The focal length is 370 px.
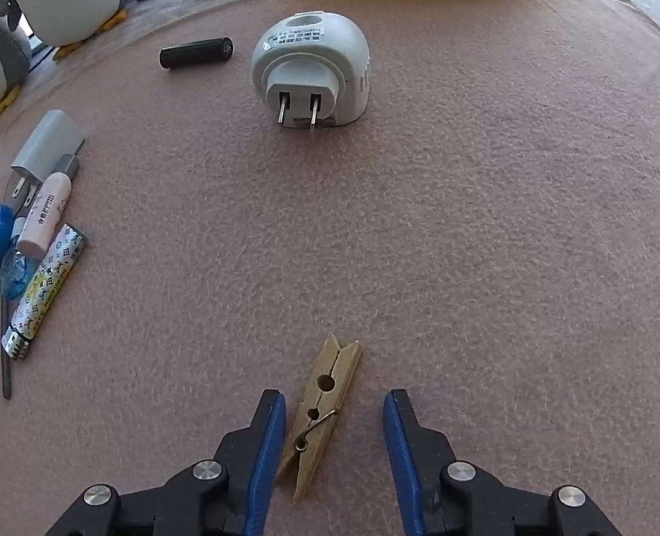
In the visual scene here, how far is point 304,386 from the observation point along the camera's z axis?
0.420 ft

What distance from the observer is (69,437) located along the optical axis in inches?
5.16

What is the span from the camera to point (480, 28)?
198 millimetres

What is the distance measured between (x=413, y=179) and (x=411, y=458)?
114 mm

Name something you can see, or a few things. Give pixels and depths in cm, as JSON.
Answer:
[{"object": "white tube", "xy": [46, 211], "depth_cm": 16.5}, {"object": "pink cloth", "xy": [513, 248], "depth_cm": 13.7}, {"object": "patterned lighter", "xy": [43, 296], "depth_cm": 15.3}, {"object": "peg", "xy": [323, 416], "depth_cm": 11.3}, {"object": "grey charger", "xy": [46, 142], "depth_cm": 17.7}, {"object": "black cylinder", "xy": [196, 53], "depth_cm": 20.7}]

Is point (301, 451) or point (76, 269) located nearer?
point (301, 451)

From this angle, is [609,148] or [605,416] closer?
[605,416]

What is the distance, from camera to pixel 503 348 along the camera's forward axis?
4.83 inches

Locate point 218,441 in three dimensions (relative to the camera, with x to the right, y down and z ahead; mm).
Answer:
(-42, 64, 124)

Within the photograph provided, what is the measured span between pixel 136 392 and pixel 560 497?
154 millimetres

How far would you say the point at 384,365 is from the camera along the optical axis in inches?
5.00

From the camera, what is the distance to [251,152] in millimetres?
174

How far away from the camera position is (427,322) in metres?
0.131

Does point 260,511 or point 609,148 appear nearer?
point 260,511

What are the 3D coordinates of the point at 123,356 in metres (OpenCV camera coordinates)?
(-0.092, 0.037, 0.143)

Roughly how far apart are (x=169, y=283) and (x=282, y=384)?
0.224ft

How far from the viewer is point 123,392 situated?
13.6cm

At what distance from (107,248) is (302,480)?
0.480ft
